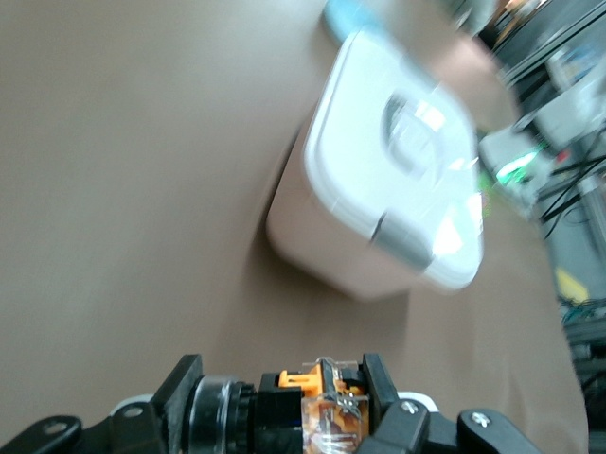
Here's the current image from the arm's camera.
Q: does the switch at pixel (323, 408) sit further than 6 cm away from the lens
Options: Yes | No
A: Yes
Q: What distance separates point (327, 47) from the camera?
Options: 136.8 cm | 73.2 cm
A: 73.2 cm
Q: Tell me the distance between the camera and point (113, 337).
Options: 58.7 cm | 31.9 cm | 17.3 cm
A: 31.9 cm
Q: For my depth test, please say which of point (418, 293) and point (209, 405) is the farther object.
Options: point (209, 405) | point (418, 293)
A: point (418, 293)
Q: I need to know: is point (153, 351) over 20 cm from the camera?
Options: Yes | No
A: Yes
Q: For the log: distance between point (209, 405) and the switch at pixel (323, 408)?
Options: 1.0 cm | 8.3 cm | 4.1 cm | 2.0 cm
A: 4.1 cm
Q: At what distance from the camera does point (232, 280) appear?
Options: 40.7 cm | 27.2 cm
A: 40.7 cm
Q: I'd like the distance from the camera to point (166, 121).
Options: 44.3 cm | 93.6 cm
A: 44.3 cm
